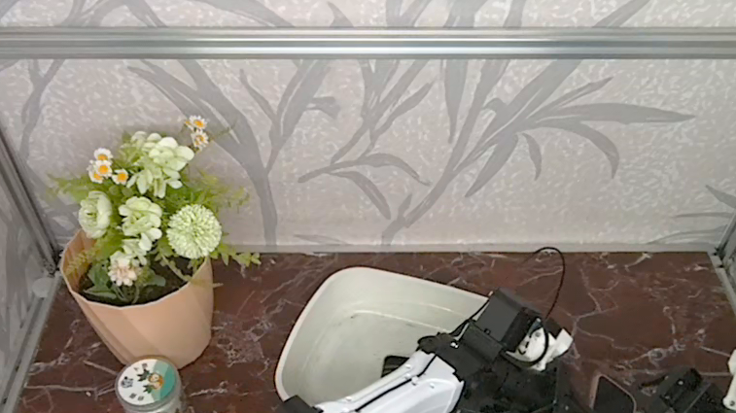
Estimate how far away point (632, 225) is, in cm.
125.0
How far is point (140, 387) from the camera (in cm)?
95.5
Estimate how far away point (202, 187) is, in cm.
93.0
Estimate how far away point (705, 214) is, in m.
1.225
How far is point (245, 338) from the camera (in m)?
1.116
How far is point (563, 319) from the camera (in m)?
1.140
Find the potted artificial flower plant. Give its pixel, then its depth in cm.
(139, 269), 95.1 cm
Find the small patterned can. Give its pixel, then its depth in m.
(151, 392), 0.949 m
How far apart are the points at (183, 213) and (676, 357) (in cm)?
75.5
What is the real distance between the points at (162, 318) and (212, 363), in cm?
17.0
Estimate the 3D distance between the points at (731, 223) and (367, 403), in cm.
86.0
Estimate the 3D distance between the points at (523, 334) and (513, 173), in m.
0.408
